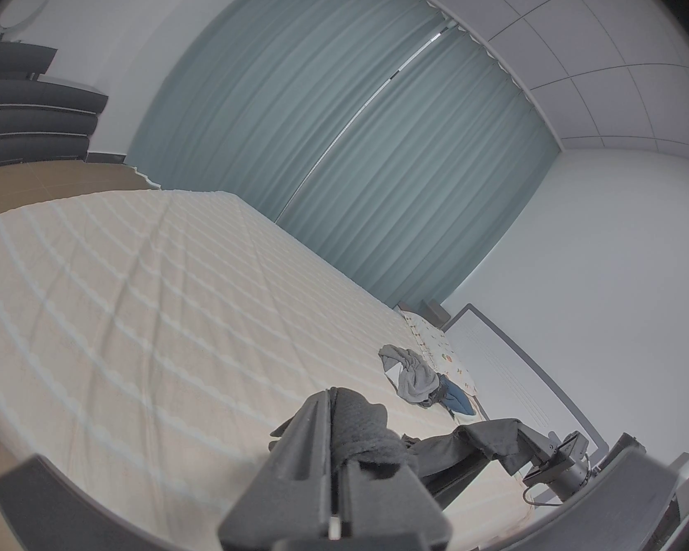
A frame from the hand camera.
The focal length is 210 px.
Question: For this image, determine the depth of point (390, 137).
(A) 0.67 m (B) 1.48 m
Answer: (B) 1.48 m

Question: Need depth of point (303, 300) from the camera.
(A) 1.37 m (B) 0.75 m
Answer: (B) 0.75 m

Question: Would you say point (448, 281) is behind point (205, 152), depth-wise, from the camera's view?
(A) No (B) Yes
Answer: (B) Yes

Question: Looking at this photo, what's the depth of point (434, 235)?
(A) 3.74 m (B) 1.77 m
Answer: (B) 1.77 m

